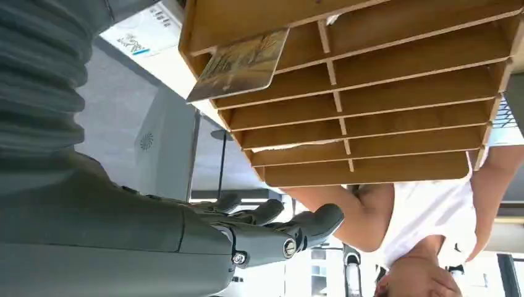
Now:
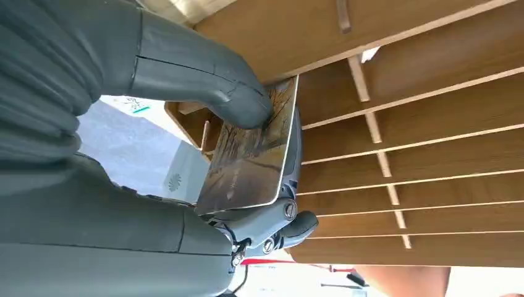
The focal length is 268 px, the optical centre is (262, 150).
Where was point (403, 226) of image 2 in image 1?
[348, 153]
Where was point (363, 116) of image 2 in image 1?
[325, 64]
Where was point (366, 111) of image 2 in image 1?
[328, 59]
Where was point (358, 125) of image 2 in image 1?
[321, 71]
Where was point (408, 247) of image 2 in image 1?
[352, 170]
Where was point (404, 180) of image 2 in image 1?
[353, 113]
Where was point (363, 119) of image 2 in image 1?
[324, 66]
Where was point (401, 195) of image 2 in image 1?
[348, 127]
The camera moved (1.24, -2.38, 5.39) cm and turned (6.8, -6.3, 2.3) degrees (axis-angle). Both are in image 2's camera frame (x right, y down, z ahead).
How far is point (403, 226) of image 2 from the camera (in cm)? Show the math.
In image 1: (348, 153)
Lens distortion: small
Corrected for the turn = (348, 153) rotated by (-6.8, 6.3, -2.3) degrees = (383, 182)
Disparity in y = 182 − 226 = -44 px
Pixels from centre = 182 − 150 = 32 px
Depth = (focal length × move down − pixels from centre × move ahead) ÷ disparity = (268 × (-2.38) − 32 × 5.39) ÷ (-44) = (-637.84 − 172.48) ÷ (-44) = -810.32 ÷ (-44) = 18.4 cm
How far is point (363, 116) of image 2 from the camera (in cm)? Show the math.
In image 1: (325, 64)
Lens distortion: small
Corrected for the turn = (325, 64) rotated by (-6.8, 6.3, -2.3) degrees = (352, 93)
Disparity in y = 93 − 116 = -23 px
Pixels from centre = 93 − 150 = -57 px
Depth = (focal length × move down − pixels from centre × move ahead) ÷ disparity = (268 × (-2.38) − (-57) × 5.39) ÷ (-23) = (-637.84 − (-307.23)) ÷ (-23) = -330.61 ÷ (-23) = 14.4 cm
